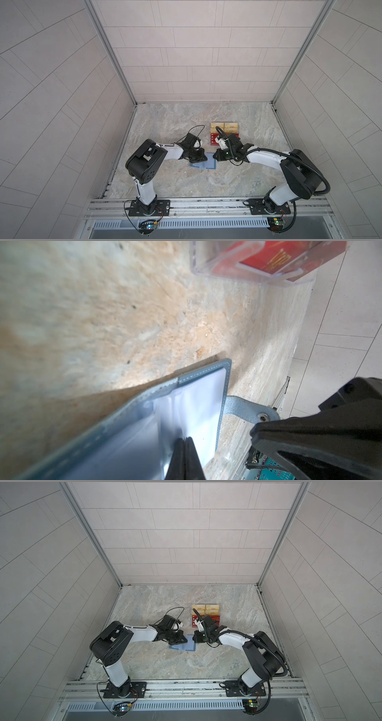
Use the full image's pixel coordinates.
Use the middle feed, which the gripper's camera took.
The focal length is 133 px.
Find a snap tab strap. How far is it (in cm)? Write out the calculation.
Position in the image: (237, 404)
Edge pixels: (248, 422), (254, 402)
Size in pixels = sqrt((254 - 248)^2 + (422 - 402)^2) = 21 px
Actual size ≈ 1.8 cm
Depth = focal length * actual size / size in pixels = 133 * 1.8 / 21 = 11.4 cm
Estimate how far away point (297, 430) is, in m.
0.086
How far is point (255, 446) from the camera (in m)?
0.096
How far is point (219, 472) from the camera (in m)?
0.202
